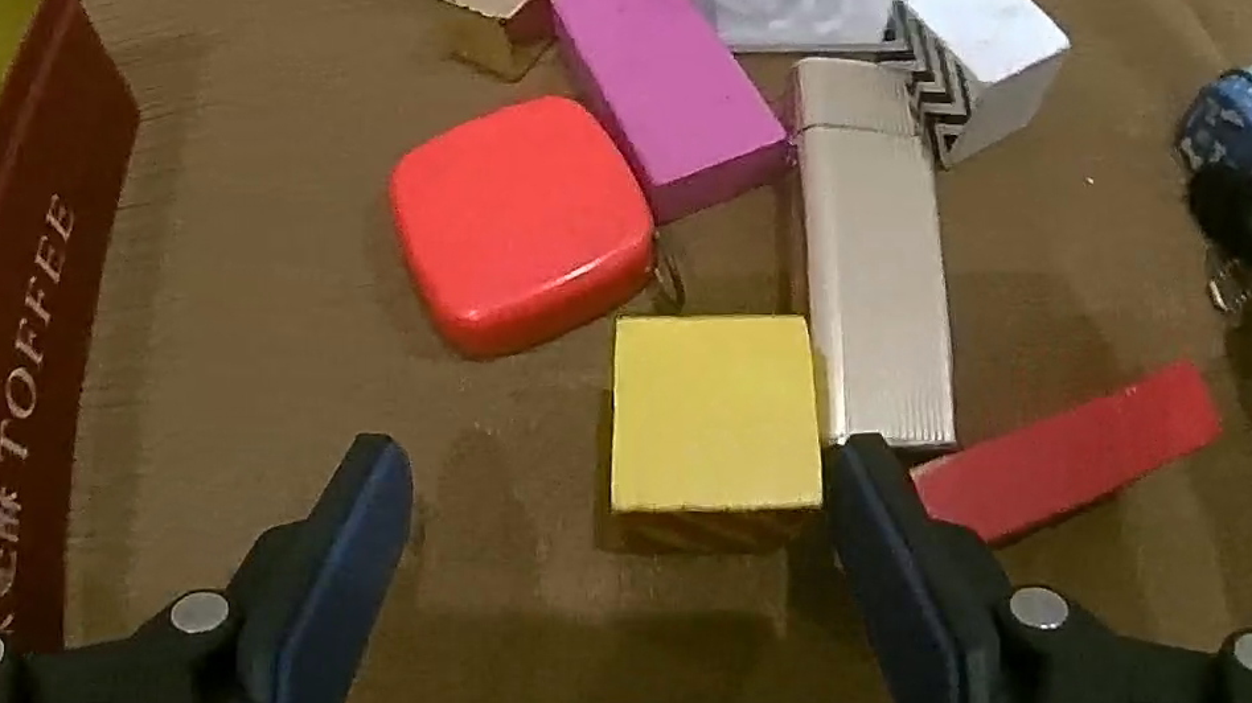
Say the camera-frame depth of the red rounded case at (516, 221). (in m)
In camera coordinates, the red rounded case at (516, 221) has a depth of 0.167 meters.
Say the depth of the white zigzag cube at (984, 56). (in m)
In camera coordinates, the white zigzag cube at (984, 56) has a depth of 0.165 meters.
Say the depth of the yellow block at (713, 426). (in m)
In camera coordinates, the yellow block at (713, 426) has a depth of 0.127 meters.
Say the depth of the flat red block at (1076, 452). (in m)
In camera coordinates, the flat red block at (1076, 452) has a depth of 0.122 meters.
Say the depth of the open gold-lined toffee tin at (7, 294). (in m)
In camera coordinates, the open gold-lined toffee tin at (7, 294) has a depth of 0.135 meters.
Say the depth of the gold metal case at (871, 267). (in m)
In camera coordinates, the gold metal case at (871, 267) has a depth of 0.156 meters.
